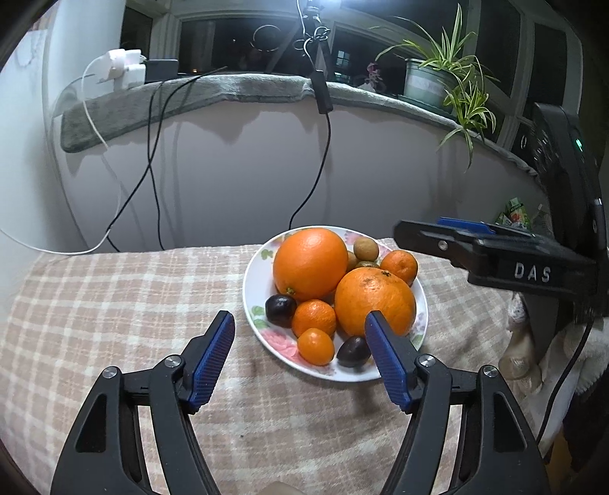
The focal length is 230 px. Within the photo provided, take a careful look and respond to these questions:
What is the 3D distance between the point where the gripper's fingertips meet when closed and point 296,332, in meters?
0.058

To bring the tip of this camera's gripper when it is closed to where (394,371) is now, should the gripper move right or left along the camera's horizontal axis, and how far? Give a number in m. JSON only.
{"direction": "right", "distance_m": 0.034}

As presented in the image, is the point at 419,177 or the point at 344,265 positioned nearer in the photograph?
the point at 344,265

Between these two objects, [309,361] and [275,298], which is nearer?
[309,361]

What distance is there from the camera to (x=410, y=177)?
436 millimetres

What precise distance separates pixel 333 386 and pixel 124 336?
0.199 meters

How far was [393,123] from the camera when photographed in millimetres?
347

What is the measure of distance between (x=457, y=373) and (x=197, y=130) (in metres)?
0.392

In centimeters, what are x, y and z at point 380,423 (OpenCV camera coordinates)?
(6.5, 14.0, 14.7)

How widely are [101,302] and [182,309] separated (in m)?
0.105

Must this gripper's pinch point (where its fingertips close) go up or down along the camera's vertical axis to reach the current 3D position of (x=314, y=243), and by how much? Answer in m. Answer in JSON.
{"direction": "up", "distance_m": 0.043}

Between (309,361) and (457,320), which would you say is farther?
(457,320)

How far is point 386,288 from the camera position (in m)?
0.169

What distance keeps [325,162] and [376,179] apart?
0.114 metres

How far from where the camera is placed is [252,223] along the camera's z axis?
438 millimetres

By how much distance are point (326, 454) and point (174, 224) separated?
1.405 feet

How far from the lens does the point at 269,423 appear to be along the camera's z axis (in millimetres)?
143

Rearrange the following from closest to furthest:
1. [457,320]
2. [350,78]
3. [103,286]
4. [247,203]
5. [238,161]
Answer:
1. [103,286]
2. [457,320]
3. [238,161]
4. [247,203]
5. [350,78]

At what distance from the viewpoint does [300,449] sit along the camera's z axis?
0.130 metres

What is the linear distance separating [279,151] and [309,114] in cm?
7.8

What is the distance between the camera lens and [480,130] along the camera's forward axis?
24.5 cm

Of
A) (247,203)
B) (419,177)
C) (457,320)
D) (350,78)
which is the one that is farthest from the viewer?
(350,78)

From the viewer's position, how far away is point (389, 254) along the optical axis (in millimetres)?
225

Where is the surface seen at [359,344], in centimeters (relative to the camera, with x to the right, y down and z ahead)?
(4.4, 6.7, 15.9)

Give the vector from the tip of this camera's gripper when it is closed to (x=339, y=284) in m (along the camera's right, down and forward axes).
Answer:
(0.033, -0.009, 0.064)

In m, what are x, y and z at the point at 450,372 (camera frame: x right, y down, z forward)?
(0.053, 0.043, 0.063)

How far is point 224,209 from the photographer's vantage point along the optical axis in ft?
1.330
